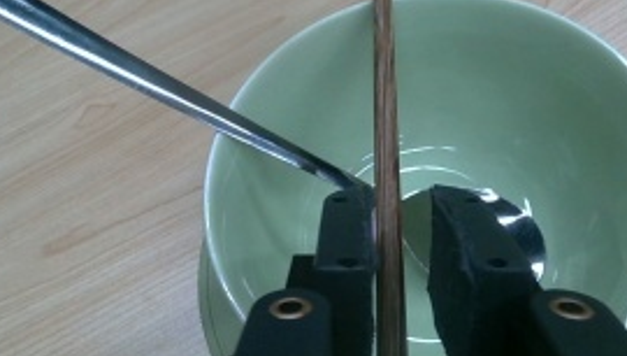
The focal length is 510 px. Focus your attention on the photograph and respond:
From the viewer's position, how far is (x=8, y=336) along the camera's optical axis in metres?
0.201

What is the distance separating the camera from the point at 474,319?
2.98 inches

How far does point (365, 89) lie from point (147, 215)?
0.108m

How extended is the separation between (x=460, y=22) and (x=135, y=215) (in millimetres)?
149

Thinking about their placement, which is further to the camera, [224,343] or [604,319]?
[224,343]

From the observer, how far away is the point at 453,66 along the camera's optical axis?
0.542 feet

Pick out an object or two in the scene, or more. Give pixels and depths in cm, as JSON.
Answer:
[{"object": "metal spoon", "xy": [114, 61], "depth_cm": 13.1}, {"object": "chopstick", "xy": [386, 154], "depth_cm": 10.2}]

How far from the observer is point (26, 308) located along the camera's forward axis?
205mm

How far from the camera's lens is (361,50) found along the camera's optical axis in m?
0.162

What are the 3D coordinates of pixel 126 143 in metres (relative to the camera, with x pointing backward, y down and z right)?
(-0.237, -0.016, -0.084)

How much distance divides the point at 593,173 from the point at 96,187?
19.7 cm

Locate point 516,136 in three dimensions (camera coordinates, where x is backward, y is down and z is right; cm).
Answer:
(-16.8, -1.4, 7.0)

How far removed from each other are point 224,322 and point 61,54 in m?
0.175

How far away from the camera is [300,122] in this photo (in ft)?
0.534

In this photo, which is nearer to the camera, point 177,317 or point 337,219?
point 337,219

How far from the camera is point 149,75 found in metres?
0.133

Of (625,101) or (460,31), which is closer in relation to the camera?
(625,101)

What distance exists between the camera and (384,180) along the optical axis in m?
0.098
